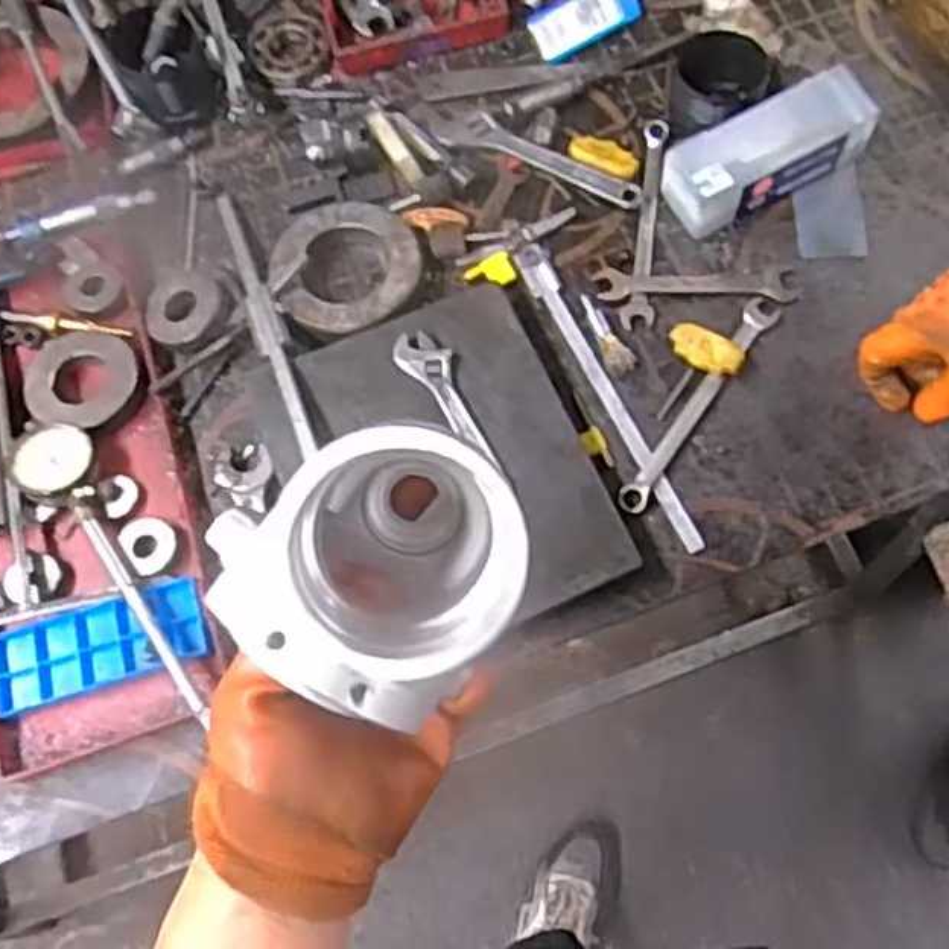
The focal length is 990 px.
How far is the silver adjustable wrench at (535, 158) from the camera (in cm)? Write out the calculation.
Edges: (428, 116), (640, 191)
True size across the line of sight ≈ 18.4 cm
Size in pixels = √((640 − 428)² + (191 − 116)²) = 225 px
Distance = focal length × true size / size in pixels = 990 × 18.4 / 225 = 81.0 cm
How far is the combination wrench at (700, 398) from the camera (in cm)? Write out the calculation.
Edges: (769, 303), (622, 509)
True size across the line of sight ≈ 18.6 cm
Size in pixels = √((769 − 622)² + (509 − 303)²) = 253 px
Distance = focal length × true size / size in pixels = 990 × 18.6 / 253 = 72.8 cm
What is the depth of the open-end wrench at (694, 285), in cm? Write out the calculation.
Edges: (599, 287), (799, 288)
True size across the line of sight ≈ 15.5 cm
Size in pixels = √((799 − 599)² + (288 − 287)²) = 200 px
Distance = focal length × true size / size in pixels = 990 × 15.5 / 200 = 76.7 cm
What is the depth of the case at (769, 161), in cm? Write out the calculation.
Edges: (666, 203), (872, 99)
True size across the line of sight ≈ 18.2 cm
Size in pixels = √((872 − 666)² + (203 − 99)²) = 231 px
Distance = focal length × true size / size in pixels = 990 × 18.2 / 231 = 78.0 cm
